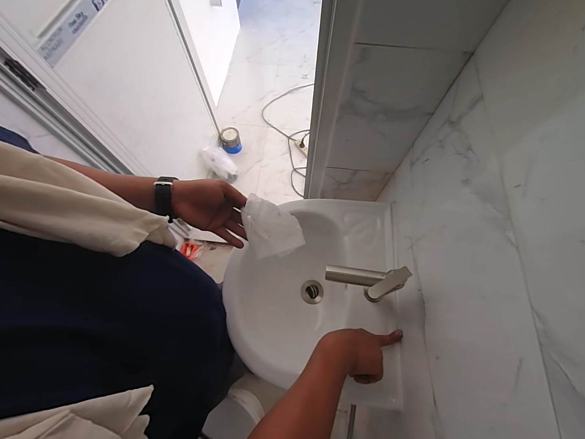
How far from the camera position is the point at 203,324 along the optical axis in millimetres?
470

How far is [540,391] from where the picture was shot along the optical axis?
36.3 cm

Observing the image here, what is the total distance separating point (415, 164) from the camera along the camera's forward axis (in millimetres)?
514

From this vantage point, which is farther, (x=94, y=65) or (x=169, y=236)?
(x=94, y=65)

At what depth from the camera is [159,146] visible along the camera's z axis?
4.830 feet

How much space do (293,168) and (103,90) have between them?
109.0 centimetres

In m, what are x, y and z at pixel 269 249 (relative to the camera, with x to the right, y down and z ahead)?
(-0.039, 0.051, 0.439)

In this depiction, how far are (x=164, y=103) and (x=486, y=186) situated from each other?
153.7 centimetres

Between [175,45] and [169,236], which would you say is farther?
[175,45]

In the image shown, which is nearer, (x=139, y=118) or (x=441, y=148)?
(x=441, y=148)

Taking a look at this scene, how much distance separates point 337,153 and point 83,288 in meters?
0.514

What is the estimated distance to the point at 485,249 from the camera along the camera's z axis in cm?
42.6

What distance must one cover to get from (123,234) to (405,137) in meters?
0.513

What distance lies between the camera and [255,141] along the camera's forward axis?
1857 mm

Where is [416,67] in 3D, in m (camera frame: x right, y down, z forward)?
(0.184, -0.226, 0.383)

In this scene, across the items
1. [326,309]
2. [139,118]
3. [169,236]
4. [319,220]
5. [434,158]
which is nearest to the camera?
[169,236]

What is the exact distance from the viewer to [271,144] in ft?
6.035

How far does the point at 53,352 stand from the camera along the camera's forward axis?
168mm

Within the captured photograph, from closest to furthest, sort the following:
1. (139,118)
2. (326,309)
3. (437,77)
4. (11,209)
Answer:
(11,209) → (437,77) → (326,309) → (139,118)

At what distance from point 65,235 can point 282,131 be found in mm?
1778

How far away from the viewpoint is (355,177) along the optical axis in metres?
0.675

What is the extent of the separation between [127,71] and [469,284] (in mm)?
1609

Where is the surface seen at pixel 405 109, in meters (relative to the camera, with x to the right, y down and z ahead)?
(0.200, -0.195, 0.456)
